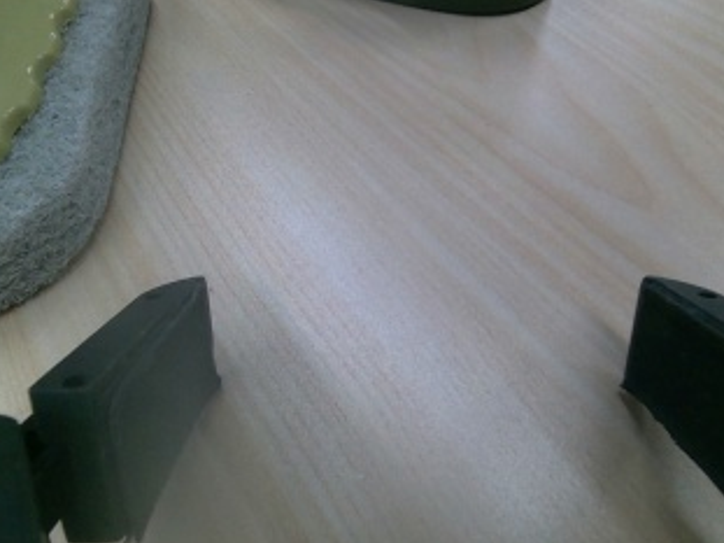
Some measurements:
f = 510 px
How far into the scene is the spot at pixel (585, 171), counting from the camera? 125 mm
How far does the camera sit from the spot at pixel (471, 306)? 107 mm
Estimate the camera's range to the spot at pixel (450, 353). 102 mm
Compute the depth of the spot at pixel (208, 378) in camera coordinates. 95 mm
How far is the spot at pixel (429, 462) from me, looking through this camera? 91 mm
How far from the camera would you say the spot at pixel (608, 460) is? 91 mm
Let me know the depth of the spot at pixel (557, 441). 93 mm
